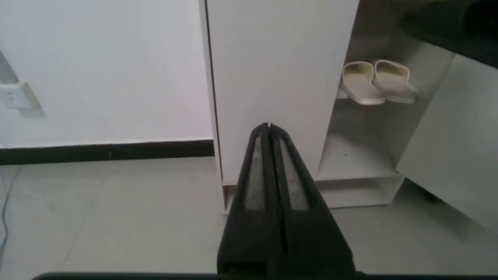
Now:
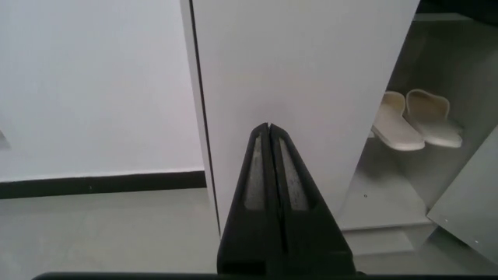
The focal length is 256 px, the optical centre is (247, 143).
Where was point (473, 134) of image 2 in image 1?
[425, 95]
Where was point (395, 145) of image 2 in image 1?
[361, 100]
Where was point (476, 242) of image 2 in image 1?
[430, 184]
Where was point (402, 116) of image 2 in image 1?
[371, 81]
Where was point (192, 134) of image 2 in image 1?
[199, 106]
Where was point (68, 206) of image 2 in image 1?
[90, 170]
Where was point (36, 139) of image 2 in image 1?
[66, 109]
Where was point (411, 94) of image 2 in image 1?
[378, 64]
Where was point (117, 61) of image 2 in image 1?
[139, 39]
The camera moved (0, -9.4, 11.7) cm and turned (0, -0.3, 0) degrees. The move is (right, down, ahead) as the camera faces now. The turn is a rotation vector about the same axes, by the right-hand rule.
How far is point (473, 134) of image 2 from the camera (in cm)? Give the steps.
In image 1: (425, 95)
Lens distortion: small
With the camera's turn undone = (425, 95) rotated by (0, 0.3, 0) degrees = (427, 95)
Disparity in x = 427 - 473 = -46 px
Pixels from centre = 427 - 247 = 180 px
Depth = (focal length × move right - pixels from centre × move ahead) / disparity = (256 × 0 - 180 × 11.7) / (-46) = (0 - 2106) / (-46) = -2106 / (-46) = 45.8 cm
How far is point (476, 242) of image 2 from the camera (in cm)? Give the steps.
In image 1: (430, 184)
Lens distortion: small
With the camera's turn undone = (430, 184) rotated by (0, 0.3, 0) degrees = (432, 184)
Disparity in y = 184 - 242 = -58 px
Pixels from centre = 184 - 143 = 41 px
Depth = (focal length × move down - pixels from centre × move ahead) / disparity = (256 × (-9.4) - 41 × 11.7) / (-58) = (-2406.4 - 479.7) / (-58) = -2886.1 / (-58) = 49.8 cm
